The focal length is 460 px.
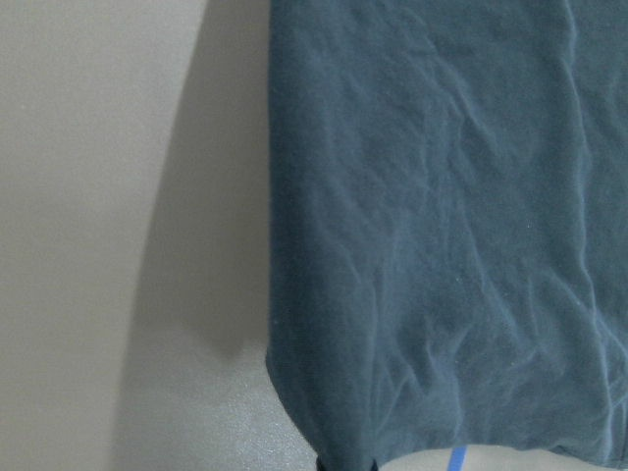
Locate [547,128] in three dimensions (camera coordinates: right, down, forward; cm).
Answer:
(12.4, -5.9, 24.4)

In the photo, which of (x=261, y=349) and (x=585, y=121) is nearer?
(x=261, y=349)

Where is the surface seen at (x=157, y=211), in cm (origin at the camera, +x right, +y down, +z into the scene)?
(-5.7, -1.0, 16.5)

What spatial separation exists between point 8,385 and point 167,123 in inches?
4.06

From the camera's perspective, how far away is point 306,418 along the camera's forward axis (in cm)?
14.7

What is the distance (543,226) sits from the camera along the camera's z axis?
0.25 m

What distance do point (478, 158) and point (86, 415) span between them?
0.20m

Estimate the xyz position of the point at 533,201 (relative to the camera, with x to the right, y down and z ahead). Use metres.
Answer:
(0.117, -0.020, 0.245)

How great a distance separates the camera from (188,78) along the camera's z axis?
0.17 meters

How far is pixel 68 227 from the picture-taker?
0.504 feet

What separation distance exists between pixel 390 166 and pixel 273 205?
0.187 feet

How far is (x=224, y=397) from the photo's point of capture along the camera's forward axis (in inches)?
7.18

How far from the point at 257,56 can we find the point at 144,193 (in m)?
0.07

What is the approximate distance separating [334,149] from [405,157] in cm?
4.0

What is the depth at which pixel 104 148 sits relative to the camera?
0.512 ft

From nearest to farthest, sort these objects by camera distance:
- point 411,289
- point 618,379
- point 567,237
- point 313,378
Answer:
point 313,378, point 411,289, point 567,237, point 618,379

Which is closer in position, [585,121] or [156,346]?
[156,346]

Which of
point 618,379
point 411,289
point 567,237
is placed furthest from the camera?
point 618,379

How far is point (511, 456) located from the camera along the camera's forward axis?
0.27m

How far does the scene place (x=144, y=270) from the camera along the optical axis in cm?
16.5

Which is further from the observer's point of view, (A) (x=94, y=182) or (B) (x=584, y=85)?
(B) (x=584, y=85)

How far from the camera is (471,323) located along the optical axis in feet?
0.74

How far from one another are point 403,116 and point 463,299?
9.3cm
